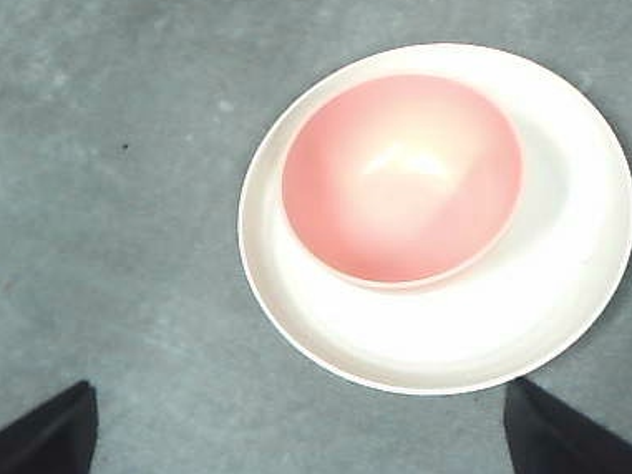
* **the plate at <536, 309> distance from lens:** 37.6 centimeters
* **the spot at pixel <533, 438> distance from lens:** 11.0 centimeters
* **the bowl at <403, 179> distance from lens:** 42.7 centimeters
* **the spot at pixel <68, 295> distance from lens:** 43.4 centimeters
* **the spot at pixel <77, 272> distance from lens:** 44.0 centimeters
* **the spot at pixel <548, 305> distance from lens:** 37.4 centimeters
